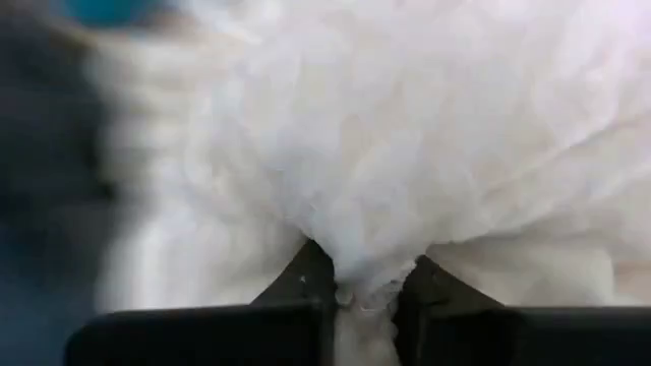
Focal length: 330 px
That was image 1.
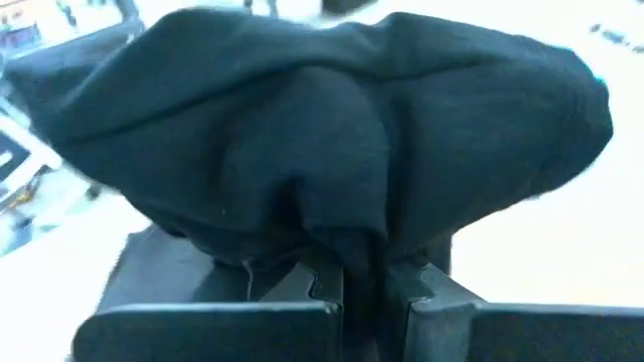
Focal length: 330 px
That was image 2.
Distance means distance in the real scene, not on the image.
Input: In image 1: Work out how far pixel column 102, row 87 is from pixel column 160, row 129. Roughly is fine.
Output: around 4cm
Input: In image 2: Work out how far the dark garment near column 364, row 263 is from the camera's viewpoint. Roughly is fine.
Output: around 8cm
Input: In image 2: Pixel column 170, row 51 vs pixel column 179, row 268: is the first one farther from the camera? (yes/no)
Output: no
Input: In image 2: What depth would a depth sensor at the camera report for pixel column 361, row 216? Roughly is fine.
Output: around 9cm
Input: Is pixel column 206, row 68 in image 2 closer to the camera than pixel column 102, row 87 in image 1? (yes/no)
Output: yes
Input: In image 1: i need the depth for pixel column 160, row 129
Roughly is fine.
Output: around 16cm
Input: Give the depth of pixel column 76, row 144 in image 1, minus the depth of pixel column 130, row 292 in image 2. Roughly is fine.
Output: -15cm
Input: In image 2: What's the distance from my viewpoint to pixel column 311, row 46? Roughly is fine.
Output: around 9cm
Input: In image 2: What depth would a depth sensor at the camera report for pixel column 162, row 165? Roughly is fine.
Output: around 10cm
